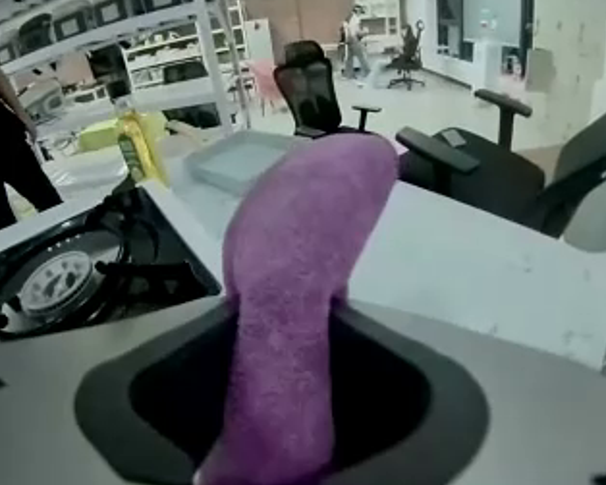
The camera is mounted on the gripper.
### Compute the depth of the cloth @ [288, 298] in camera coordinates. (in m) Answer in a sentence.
The range from the camera to the cloth @ [288, 298] is 0.10 m.

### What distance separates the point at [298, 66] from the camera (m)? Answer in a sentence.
The image puts the point at [298, 66] at a depth of 1.76 m.

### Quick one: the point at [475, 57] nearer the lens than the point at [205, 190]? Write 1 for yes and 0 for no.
0

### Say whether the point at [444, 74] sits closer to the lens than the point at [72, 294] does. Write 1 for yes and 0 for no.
0

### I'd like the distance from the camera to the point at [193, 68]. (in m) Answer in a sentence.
From the look of it, the point at [193, 68] is 1.69 m from the camera.

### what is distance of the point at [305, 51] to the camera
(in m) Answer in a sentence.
From the viewpoint of this photo, the point at [305, 51] is 1.73 m away.

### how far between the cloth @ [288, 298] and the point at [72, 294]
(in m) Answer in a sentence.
Taking depth into account, the cloth @ [288, 298] and the point at [72, 294] are 0.20 m apart.

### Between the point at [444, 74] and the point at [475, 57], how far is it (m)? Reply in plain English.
Straight-line distance, the point at [475, 57] to the point at [444, 74]: 1.46 m.

